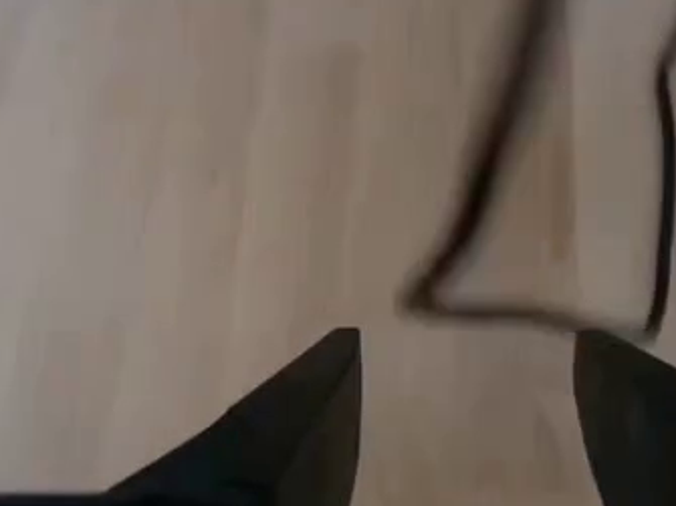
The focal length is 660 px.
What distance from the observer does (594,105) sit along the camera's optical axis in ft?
0.79

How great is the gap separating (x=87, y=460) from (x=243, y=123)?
14.4cm

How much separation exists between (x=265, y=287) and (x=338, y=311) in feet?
0.10

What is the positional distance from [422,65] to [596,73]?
0.07 m

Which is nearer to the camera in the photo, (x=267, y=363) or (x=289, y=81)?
(x=267, y=363)

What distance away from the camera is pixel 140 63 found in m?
0.31

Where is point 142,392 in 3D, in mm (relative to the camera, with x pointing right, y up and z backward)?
(-73, -52, -255)

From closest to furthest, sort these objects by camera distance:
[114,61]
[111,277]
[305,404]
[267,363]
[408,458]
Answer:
[305,404]
[408,458]
[267,363]
[111,277]
[114,61]

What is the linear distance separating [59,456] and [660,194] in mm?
242

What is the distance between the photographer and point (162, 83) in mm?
299

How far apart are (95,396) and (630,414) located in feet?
0.74

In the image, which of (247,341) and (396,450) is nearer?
(396,450)

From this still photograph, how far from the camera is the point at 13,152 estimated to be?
1.014 feet

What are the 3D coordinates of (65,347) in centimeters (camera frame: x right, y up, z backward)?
(-10.7, -3.7, -27.0)

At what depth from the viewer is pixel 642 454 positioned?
77mm

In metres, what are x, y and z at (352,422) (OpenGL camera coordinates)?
(0.002, -0.025, -0.097)

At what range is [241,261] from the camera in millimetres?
261

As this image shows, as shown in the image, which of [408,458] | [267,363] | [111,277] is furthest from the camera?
[111,277]

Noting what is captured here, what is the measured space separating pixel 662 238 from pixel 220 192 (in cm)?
17.1

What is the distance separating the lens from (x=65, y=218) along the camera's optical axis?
0.29 meters

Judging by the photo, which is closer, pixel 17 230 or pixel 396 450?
pixel 396 450

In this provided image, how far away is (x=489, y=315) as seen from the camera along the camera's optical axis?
8.96 inches

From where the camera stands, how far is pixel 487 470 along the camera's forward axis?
21.3 cm
